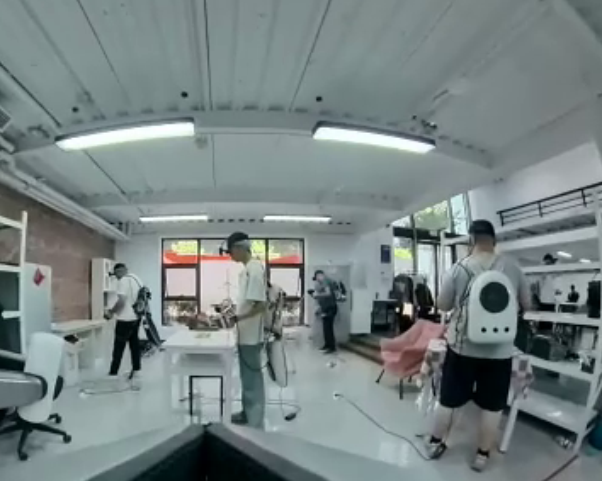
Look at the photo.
What is the depth value of pixel 85,79?
[A] 1.6 ft [B] 4.6 ft [C] 2.7 ft [D] 8.0 ft
Answer: B
camera to pixel 293,330 longer than camera to pixel 386,102?
[A] No [B] Yes
Answer: B
Depth to pixel 221,340, please.
[A] 10.7 ft [B] 6.4 ft
Answer: B
Figure out whether pixel 153,272 or pixel 123,121 is nearer the camera.
[A] pixel 123,121 [B] pixel 153,272
Answer: A
Where along the depth axis is pixel 9,140, counting from the camera?
[A] 5.0 ft [B] 2.6 ft
Answer: A
How long would a straight line from pixel 386,102 to pixel 221,340 be?
[A] 13.2 ft [B] 8.4 ft
Answer: B
